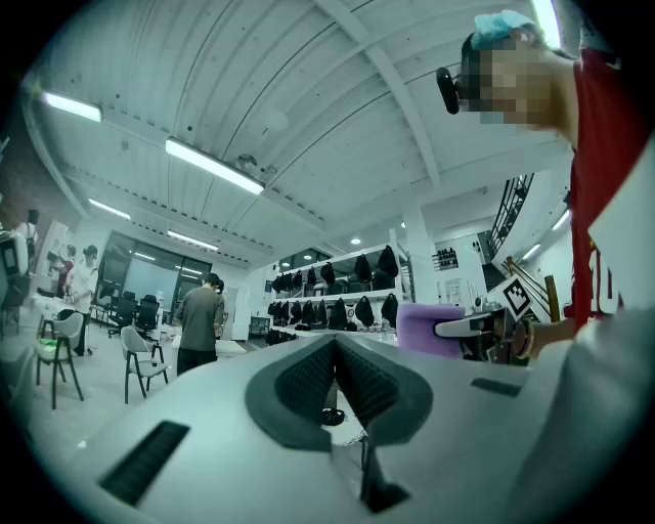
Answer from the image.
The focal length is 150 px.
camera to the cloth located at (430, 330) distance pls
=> 0.22 m
